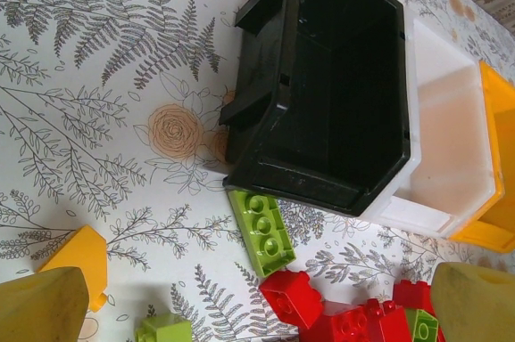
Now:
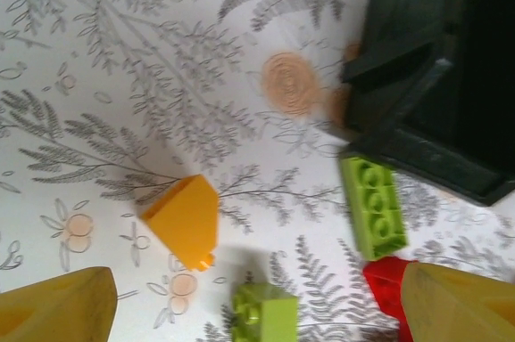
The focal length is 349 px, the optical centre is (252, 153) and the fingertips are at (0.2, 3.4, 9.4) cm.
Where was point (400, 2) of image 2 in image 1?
[264, 51]
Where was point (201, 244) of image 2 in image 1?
[94, 286]
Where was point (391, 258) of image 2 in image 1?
[282, 272]
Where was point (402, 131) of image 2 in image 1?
[266, 163]
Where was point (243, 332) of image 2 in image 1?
out of view
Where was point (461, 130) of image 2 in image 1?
[332, 154]
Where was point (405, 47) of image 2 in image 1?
[257, 95]
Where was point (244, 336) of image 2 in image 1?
out of view
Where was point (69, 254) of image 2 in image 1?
out of view
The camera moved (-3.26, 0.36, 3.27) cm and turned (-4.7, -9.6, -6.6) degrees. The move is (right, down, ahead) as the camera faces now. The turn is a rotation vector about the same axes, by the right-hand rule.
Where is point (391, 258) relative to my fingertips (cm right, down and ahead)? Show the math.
Same point in image 1: (282, 272)
Lens distortion: small
Without the rotation = (282, 272) rotated by (4.7, 9.6, 6.6) degrees = (328, 249)
Disparity in x = 328 - 391 = -63 px
Pixels from centre = 328 - 252 = 76 px
Depth = (focal length × move right - pixels from centre × move ahead) / disparity = (349 × (-3.26) - 76 × 3.27) / (-63) = (-1137.74 - 248.52) / (-63) = -1386.26 / (-63) = 22.0 cm
Right of the camera = (x - centre x) × depth / focal length = (391 - 252) × 22.0 / 349 = 8.8 cm
Down from the camera = (y - centre y) × depth / focal length = (258 - 153) × 22.0 / 349 = 6.6 cm
Offset = (right, down, depth) - fingertips = (8.8, 6.6, 22.0) - (0.2, 3.4, 9.4) = (8.6, 3.2, 12.6) cm
Between the fingers? no
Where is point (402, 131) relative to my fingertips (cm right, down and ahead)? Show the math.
Same point in image 1: (266, 163)
Lens distortion: small
Without the rotation = (266, 163) rotated by (4.7, 9.6, 6.6) degrees = (326, 139)
Disparity in x = 326 - 402 = -76 px
Pixels from centre = 326 - 252 = 74 px
Depth = (focal length × move right - pixels from centre × move ahead) / disparity = (349 × (-3.26) - 74 × 3.27) / (-76) = (-1137.74 - 241.98) / (-76) = -1379.72 / (-76) = 18.2 cm
Right of the camera = (x - centre x) × depth / focal length = (402 - 252) × 18.2 / 349 = 7.8 cm
Down from the camera = (y - centre y) × depth / focal length = (131 - 153) × 18.2 / 349 = -1.1 cm
Offset = (right, down, depth) - fingertips = (7.8, -1.1, 18.2) - (0.2, 3.4, 9.4) = (7.6, -4.5, 8.8) cm
Between the fingers? no
